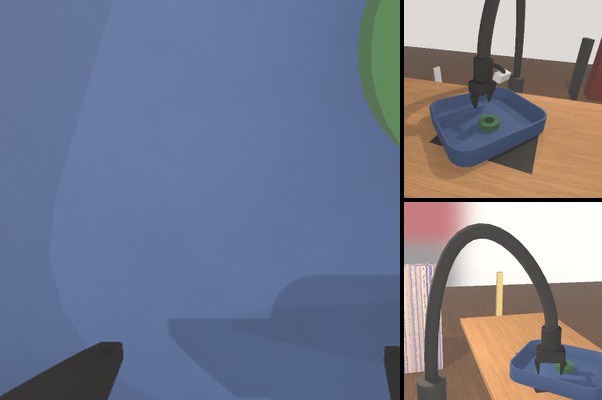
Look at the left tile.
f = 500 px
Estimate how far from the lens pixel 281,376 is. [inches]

5.9 inches

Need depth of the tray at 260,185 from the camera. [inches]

5.3 inches

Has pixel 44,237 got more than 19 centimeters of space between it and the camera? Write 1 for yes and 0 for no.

0

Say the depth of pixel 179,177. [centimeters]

13.6 centimeters

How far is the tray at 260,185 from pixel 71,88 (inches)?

2.1 inches

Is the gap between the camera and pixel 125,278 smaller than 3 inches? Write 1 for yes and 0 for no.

0

